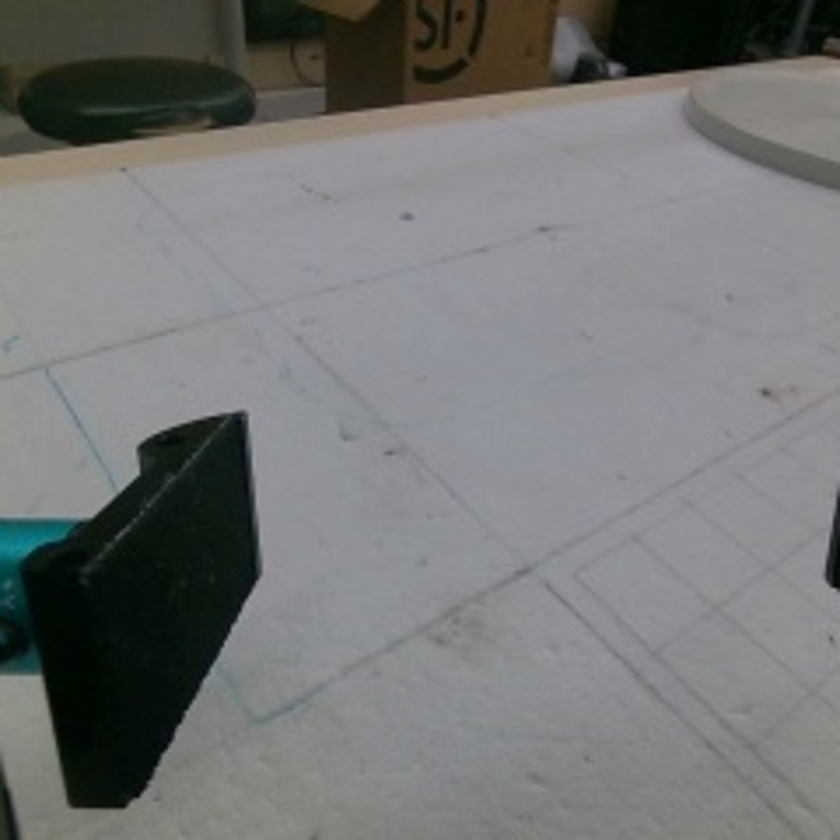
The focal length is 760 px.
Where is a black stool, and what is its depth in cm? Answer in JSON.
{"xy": [106, 99], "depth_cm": 101.1}
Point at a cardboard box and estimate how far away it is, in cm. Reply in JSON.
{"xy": [421, 50], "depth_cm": 166.1}
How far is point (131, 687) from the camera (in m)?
0.068
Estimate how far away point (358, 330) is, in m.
0.230
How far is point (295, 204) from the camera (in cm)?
30.3
